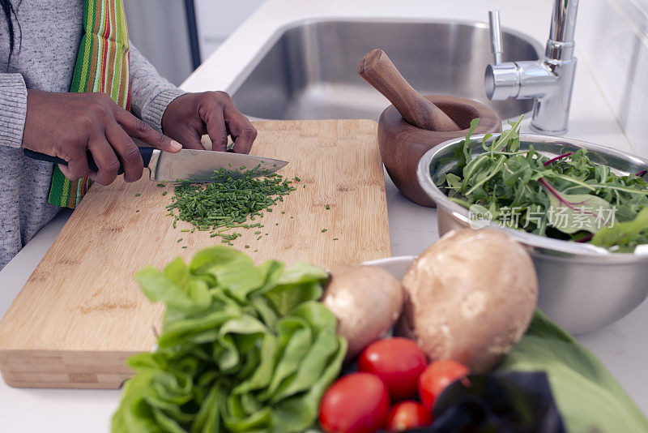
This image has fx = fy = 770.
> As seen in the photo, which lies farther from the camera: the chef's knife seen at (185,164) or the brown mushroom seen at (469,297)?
the chef's knife
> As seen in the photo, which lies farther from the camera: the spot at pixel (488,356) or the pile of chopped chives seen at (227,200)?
the pile of chopped chives seen at (227,200)
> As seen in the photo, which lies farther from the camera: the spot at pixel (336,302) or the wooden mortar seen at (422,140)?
the wooden mortar seen at (422,140)
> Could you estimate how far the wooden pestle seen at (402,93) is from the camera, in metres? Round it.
~0.83 m
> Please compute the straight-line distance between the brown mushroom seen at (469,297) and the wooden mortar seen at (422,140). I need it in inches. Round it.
~12 in
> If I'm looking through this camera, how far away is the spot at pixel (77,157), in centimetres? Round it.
~81 cm
